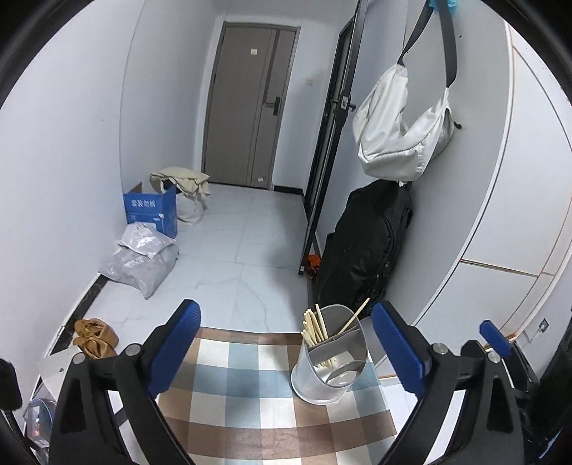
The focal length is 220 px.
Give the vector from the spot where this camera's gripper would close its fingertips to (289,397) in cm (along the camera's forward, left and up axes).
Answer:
(21.5, -0.7, -25.6)

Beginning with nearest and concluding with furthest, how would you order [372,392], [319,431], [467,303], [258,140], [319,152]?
1. [319,431]
2. [372,392]
3. [467,303]
4. [319,152]
5. [258,140]

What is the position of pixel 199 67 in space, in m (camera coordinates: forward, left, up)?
(1.570, 0.870, 1.785)

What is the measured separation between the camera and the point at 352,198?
63.7 centimetres

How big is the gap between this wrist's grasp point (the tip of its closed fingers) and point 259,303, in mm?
1008

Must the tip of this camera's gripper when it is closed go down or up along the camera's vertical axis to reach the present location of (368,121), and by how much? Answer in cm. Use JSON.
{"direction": "up", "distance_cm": 33.2}

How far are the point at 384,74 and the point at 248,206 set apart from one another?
5.856ft

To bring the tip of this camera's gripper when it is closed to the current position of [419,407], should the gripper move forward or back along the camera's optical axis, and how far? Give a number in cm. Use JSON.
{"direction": "back", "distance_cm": 8.8}

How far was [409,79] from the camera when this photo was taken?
0.456 metres

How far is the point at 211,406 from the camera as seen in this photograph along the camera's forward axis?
0.299 metres

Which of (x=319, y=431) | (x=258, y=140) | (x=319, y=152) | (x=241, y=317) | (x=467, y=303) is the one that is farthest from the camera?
(x=258, y=140)

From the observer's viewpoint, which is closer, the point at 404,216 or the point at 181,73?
the point at 404,216

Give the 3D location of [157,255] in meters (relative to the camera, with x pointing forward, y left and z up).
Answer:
(1.055, 0.694, -0.060)

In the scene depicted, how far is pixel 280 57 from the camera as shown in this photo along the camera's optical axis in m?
1.730

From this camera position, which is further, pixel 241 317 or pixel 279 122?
pixel 279 122

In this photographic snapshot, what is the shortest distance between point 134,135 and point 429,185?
1.519 meters

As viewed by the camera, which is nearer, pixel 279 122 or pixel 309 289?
pixel 309 289

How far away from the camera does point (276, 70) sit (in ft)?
5.966

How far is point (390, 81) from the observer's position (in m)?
0.387

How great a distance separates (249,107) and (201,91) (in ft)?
1.901

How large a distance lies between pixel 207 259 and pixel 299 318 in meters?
0.665

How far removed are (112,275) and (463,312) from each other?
1.511 meters

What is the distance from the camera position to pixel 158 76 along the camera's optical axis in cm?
100.5

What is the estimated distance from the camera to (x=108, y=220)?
36.11 inches

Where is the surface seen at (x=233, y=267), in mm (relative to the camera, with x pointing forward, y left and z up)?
(1290, 313, -141)

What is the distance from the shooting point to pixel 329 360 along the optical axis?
352 mm

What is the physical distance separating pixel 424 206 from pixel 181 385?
2.250 feet
